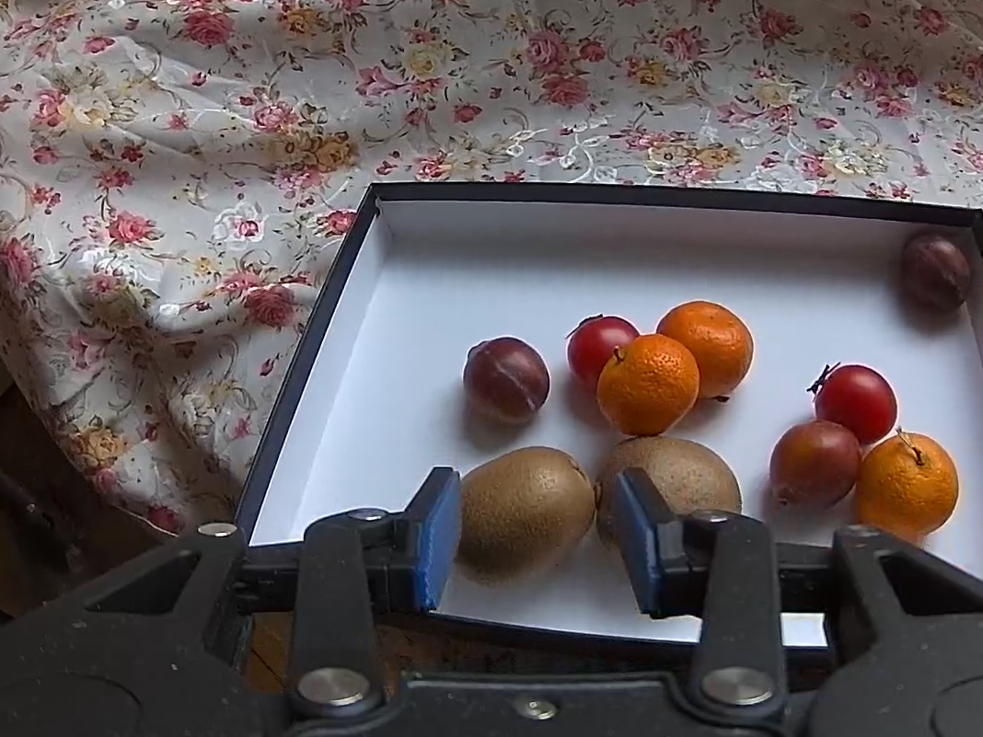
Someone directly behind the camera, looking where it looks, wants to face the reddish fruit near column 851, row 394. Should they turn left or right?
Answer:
right
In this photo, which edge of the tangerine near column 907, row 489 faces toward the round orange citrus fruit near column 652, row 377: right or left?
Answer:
left
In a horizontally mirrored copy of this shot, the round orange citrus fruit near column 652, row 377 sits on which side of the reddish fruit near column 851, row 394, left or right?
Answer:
right
